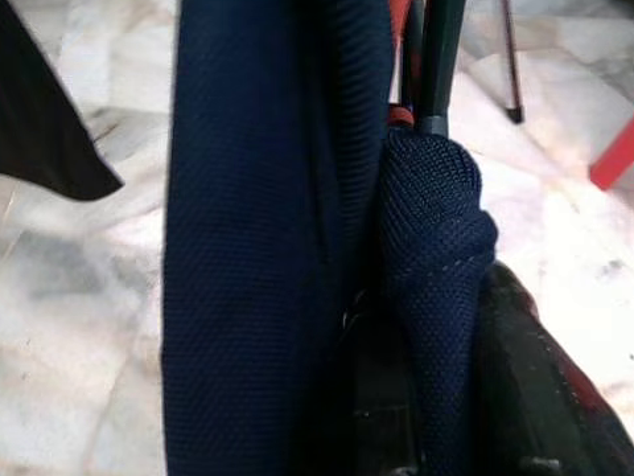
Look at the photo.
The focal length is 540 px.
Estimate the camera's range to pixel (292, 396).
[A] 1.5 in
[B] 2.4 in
[B] 2.4 in

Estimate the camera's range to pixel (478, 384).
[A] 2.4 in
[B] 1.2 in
[A] 2.4 in

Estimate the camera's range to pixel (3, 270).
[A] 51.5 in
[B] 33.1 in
[B] 33.1 in

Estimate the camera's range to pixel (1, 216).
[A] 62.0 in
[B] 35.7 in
[B] 35.7 in

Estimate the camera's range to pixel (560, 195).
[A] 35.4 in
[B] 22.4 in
[A] 35.4 in

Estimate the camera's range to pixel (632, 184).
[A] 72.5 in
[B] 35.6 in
[B] 35.6 in

